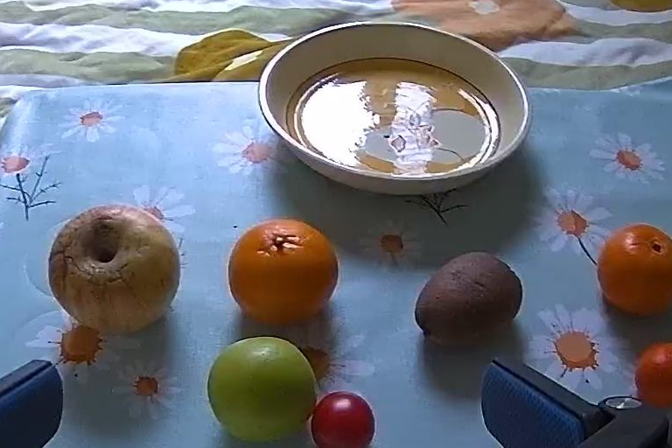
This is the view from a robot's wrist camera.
If we moved the yellow apple @ (114, 269) instead of the camera, which way sideways would it need to go to be horizontally centred in the photo?
Right.
To place the empty cream bowl @ (394, 106) at the yellow apple @ (114, 269), would a person move it down or up in the picture?
Down.
Does the yellow apple @ (114, 269) measure narrower than 3.7 cm? True or false?
False.
The yellow apple @ (114, 269) stays where it is. Does the brown kiwi @ (468, 296) need to be moved left or right to reach it?
Left.
Could you check if the yellow apple @ (114, 269) is to the left or right of the empty cream bowl @ (394, 106) in this image?
Left.
Would you say the empty cream bowl @ (394, 106) is closer to the viewer than the brown kiwi @ (468, 296), or farther from the viewer?
Farther.
The empty cream bowl @ (394, 106) is the goal; which way does the yellow apple @ (114, 269) move relative to the camera: farther or closer?
Farther.
On the screen, to get to the empty cream bowl @ (394, 106), which vertical direction does the brown kiwi @ (468, 296) need to take?
Up.
